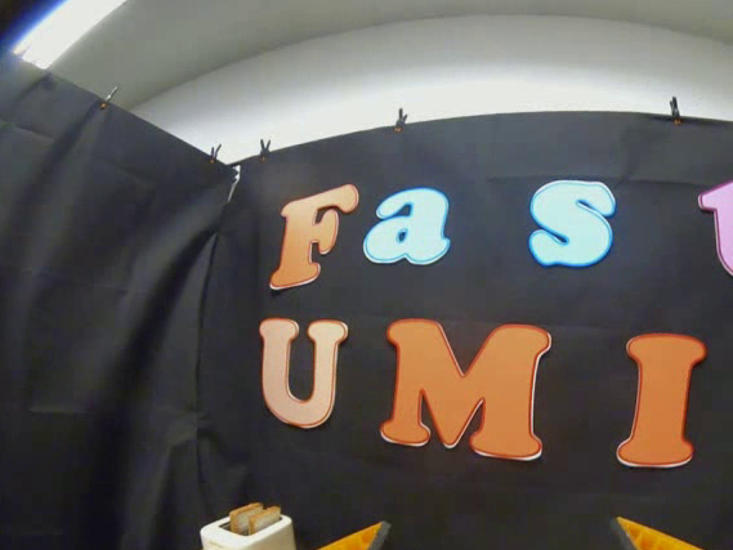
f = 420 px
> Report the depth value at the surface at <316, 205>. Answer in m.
1.139
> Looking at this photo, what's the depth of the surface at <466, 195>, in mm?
929
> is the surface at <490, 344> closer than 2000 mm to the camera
Yep
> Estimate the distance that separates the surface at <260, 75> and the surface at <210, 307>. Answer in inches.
52.8
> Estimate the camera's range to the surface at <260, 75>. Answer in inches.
69.7
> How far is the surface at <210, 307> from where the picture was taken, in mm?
1153
